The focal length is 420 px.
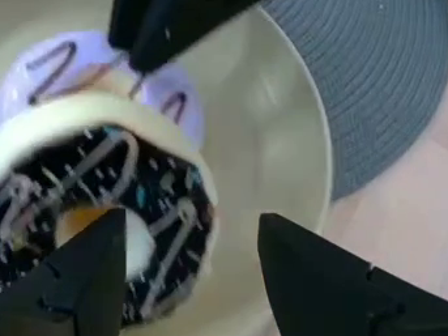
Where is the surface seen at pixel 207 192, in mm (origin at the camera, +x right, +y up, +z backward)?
(-6, -8, -136)

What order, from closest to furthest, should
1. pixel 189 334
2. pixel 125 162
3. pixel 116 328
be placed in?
pixel 116 328 < pixel 125 162 < pixel 189 334

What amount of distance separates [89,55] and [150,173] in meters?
0.07

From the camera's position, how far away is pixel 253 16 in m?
0.22

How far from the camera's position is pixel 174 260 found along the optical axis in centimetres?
13.7

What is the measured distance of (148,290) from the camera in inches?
5.41

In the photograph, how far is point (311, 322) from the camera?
3.31 inches

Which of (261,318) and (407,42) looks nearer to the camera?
(261,318)

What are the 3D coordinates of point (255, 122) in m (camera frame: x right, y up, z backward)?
(0.015, 0.023, -0.214)

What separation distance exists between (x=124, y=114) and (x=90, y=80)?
4.8 centimetres

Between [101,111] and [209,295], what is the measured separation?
9.3 cm

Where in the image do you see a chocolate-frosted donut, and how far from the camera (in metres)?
(52, 178), 0.117 metres

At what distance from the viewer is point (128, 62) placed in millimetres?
161

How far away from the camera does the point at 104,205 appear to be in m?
0.12

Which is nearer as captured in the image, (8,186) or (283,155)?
(8,186)

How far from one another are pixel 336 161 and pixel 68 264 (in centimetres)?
18.0

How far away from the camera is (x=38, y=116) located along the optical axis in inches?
4.72

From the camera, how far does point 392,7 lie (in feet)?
0.94
